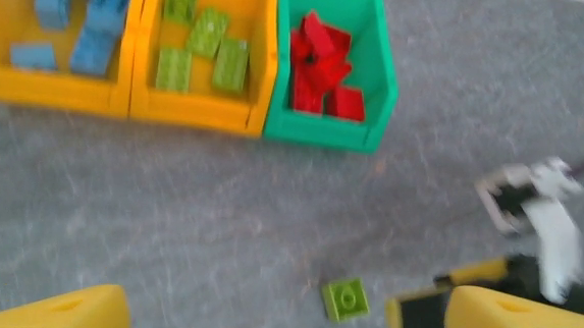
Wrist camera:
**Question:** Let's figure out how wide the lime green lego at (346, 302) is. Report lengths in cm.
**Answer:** Best guess: 3.7 cm.

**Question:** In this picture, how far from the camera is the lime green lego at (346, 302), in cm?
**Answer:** 35.6 cm, roughly.

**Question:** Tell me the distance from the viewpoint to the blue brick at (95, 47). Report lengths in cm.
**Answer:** Roughly 37.4 cm.

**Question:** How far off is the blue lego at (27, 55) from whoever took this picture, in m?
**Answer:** Its depth is about 0.342 m.

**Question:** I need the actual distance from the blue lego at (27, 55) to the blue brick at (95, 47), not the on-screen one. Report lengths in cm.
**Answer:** Looks like 5.7 cm.

